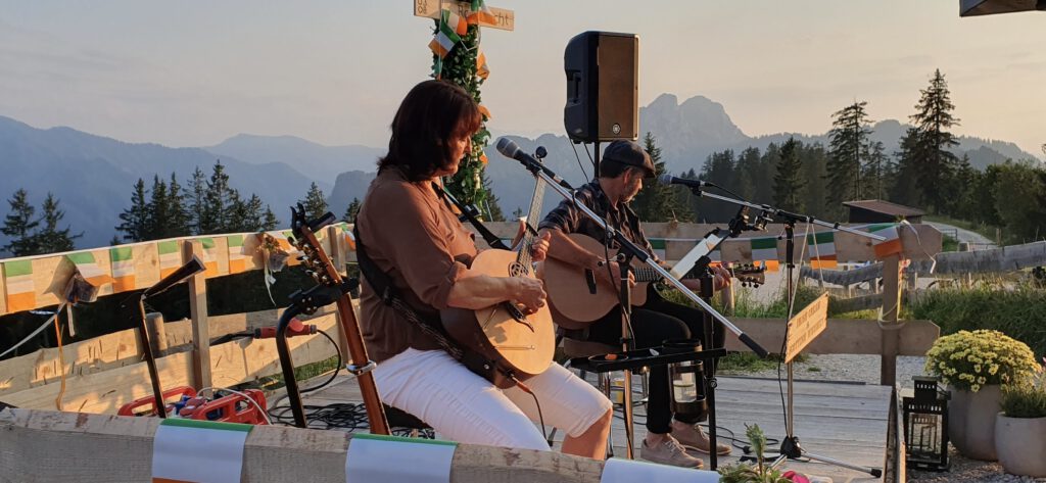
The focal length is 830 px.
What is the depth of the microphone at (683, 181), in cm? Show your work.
Opposite edges: (657, 177), (717, 185)
Actual size across the view ≈ 25.3 cm
Size in pixels = √((717 - 657)² + (185 - 177)²) = 61 px
Distance from the camera = focal length × actual size / size in pixels = 830 × 25.3 / 61 = 344.2 cm
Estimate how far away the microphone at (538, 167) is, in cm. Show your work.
Opposite edges: (497, 140), (573, 188)
Actual size across the view ≈ 31.0 cm
Size in pixels = √((573 - 497)² + (188 - 140)²) = 90 px
Distance from the camera = focal length × actual size / size in pixels = 830 × 31.0 / 90 = 285.9 cm
